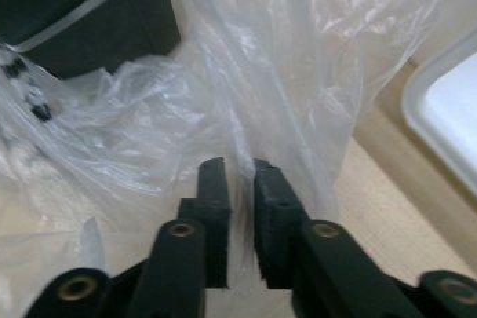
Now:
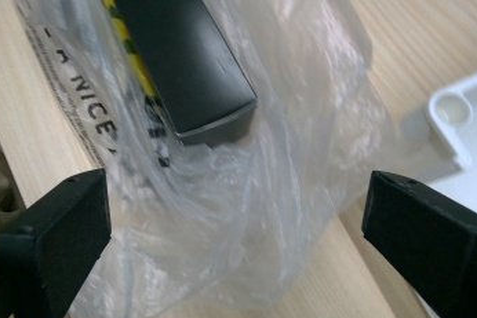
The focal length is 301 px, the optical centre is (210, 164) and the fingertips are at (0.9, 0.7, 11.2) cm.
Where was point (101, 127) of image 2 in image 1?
out of view
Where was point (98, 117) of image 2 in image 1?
out of view
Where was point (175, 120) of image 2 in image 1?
[1, 25]
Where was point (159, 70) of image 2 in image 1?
out of view
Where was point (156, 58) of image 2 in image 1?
out of view
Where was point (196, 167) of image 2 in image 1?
[96, 110]
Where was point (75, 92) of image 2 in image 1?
out of view
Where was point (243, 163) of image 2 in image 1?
[170, 81]
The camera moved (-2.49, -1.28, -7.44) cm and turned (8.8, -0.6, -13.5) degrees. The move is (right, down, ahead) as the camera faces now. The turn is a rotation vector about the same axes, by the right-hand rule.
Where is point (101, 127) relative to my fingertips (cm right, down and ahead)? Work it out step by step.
In image 1: out of view, so can't triangulate
Depth by eye ≈ 20.9 cm
Right of the camera = (x − centre x) × depth ÷ focal length = (101 − 210) × 20.9 ÷ 301 = -7.6 cm
Down from the camera = (y − centre y) × depth ÷ focal length = (127 − 164) × 20.9 ÷ 301 = -2.6 cm
Offset = (right, down, depth) − fingertips = (-7.6, -2.6, 20.9) − (0.9, 0.7, 11.2) = (-8.5, -3.3, 9.7) cm
Between the fingers? no
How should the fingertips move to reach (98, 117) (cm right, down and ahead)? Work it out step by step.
In image 1: out of view, so can't triangulate
Depth by eye ≈ 20.9 cm
Right of the camera = (x − centre x) × depth ÷ focal length = (98 − 210) × 20.9 ÷ 301 = -7.8 cm
Down from the camera = (y − centre y) × depth ÷ focal length = (117 − 164) × 20.9 ÷ 301 = -3.3 cm
Offset = (right, down, depth) − fingertips = (-7.8, -3.3, 20.9) − (0.9, 0.7, 11.2) = (-8.7, -4.0, 9.7) cm
Between the fingers? no
